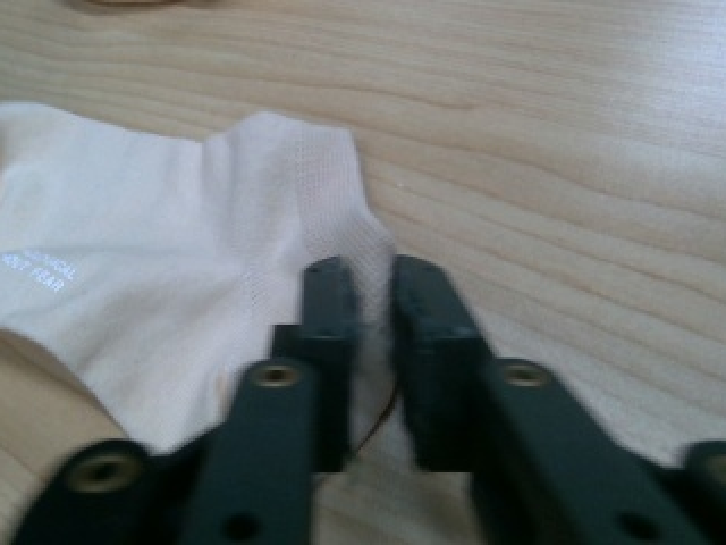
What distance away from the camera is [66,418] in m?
0.102

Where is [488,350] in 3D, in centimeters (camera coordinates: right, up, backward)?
(1.9, -1.2, -7.5)

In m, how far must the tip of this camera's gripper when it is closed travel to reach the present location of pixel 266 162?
0.044

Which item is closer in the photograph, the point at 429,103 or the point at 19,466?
the point at 19,466

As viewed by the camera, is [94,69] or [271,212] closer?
[271,212]

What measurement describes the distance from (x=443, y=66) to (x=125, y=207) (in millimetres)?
105

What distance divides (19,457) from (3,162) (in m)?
0.100

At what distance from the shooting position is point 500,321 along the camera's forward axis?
11.2 cm

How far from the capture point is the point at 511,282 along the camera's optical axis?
0.116m

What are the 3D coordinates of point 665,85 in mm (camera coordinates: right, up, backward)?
(83, 51, -140)

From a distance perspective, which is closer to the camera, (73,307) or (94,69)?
(73,307)

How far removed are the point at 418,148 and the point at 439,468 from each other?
0.091 metres

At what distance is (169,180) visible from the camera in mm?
138

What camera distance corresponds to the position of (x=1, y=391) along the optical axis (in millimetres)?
119

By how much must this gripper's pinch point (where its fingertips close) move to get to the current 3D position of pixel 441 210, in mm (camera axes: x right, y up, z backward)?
(19, 23, -16)

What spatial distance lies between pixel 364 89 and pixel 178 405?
0.364ft

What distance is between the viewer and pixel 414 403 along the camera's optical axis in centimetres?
7.7

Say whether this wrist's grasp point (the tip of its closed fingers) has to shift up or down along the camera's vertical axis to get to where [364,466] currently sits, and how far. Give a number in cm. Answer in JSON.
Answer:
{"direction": "down", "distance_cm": 3.2}

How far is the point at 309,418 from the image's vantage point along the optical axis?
61mm

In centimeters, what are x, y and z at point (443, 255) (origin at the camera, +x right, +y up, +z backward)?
(1.9, 0.4, -12.2)

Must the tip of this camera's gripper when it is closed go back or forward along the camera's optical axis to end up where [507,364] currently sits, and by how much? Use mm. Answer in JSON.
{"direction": "back", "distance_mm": 39}

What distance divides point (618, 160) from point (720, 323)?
1.83 inches

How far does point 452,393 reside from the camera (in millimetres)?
75

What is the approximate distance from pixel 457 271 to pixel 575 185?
0.038 meters

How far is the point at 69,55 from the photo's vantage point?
0.191m

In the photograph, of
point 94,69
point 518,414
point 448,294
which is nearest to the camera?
point 518,414

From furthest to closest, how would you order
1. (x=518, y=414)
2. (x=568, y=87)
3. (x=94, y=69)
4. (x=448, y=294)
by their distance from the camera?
(x=94, y=69) → (x=568, y=87) → (x=448, y=294) → (x=518, y=414)
